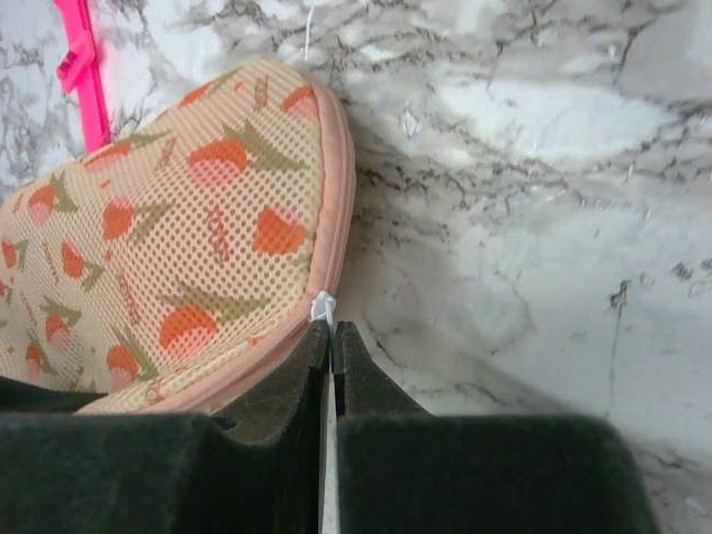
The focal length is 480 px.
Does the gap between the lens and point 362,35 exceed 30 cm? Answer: No.
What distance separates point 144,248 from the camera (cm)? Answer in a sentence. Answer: Point 144,248 is at a depth of 19 cm.
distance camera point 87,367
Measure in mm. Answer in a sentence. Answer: The distance from the camera to point 87,367 is 220 mm.
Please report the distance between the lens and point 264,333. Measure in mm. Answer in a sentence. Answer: The range from the camera to point 264,333 is 160 mm.
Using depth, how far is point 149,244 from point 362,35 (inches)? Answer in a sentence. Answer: The vector from point 149,244 to point 362,35 has a length of 5 in.
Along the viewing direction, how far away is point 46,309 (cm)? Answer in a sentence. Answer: Point 46,309 lies at roughly 23 cm from the camera.
